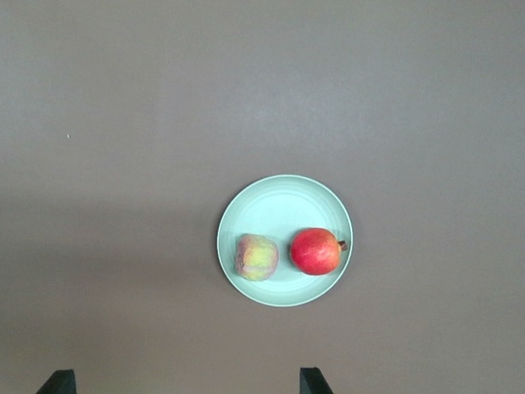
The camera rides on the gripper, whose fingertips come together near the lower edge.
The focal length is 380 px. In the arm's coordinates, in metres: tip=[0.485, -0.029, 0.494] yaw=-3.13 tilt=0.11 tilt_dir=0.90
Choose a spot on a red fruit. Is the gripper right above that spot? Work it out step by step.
Red fruit: pixel (316, 250)
Where the gripper would land: (223, 216)
Gap right in the image ≈ 0.141 m
Gap up in the image ≈ -0.045 m
Image right, in the arm's axes = (cos(yaw), sin(yaw)) = (cos(-3.13), sin(-3.13)) = (-1.000, -0.012)
Image up, in the arm's axes = (-sin(yaw), cos(yaw)) = (0.012, -1.000)
Move = gap right × image right + gap up × image up = 0.141 × (-1.000, -0.012) + (-0.045) × (0.012, -1.000) = (-0.142, 0.043) m
New position = tip + move = (0.485, -0.029) + (-0.142, 0.043) = (0.343, 0.014) m
Length of the move = √((-0.142)² + 0.043²) = 0.148 m
Lined up (within 0.02 m)? 0.148 ≥ 0.02, so no
